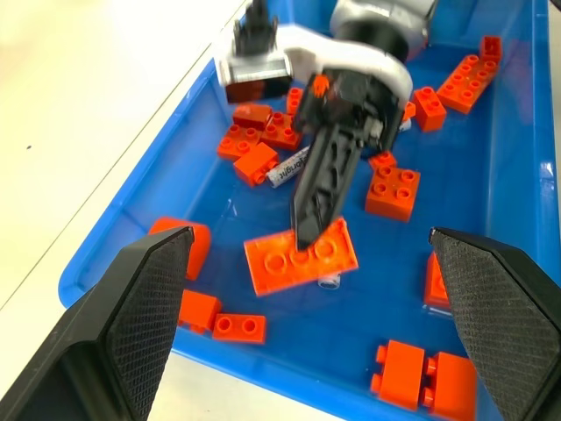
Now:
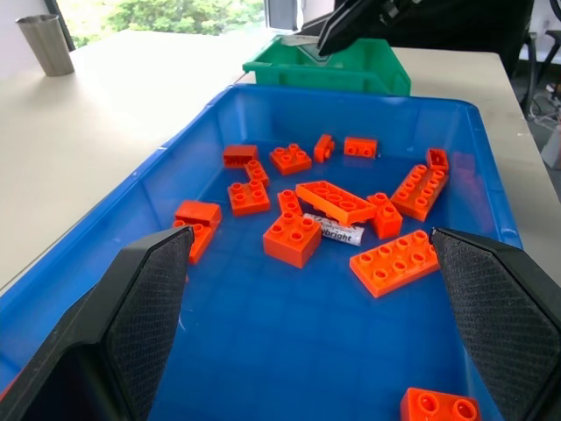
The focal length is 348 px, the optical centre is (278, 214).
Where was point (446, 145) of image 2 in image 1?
[505, 29]
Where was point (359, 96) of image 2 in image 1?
out of view
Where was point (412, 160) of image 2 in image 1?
[464, 49]
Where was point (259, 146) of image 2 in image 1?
hidden
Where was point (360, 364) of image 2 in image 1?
[397, 236]
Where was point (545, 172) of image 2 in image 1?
out of view
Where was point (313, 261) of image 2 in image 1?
hidden
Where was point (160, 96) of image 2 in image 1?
out of view
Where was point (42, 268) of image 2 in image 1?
[146, 160]
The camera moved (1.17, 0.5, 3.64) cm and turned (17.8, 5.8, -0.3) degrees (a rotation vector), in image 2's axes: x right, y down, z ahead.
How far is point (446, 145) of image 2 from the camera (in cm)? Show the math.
In image 1: (505, 29)
Lens distortion: too large to triangulate
Estimated depth ≈ 31.1 cm
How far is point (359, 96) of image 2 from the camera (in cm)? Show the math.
In image 1: out of view, so can't triangulate
Estimated depth ≈ 31.6 cm
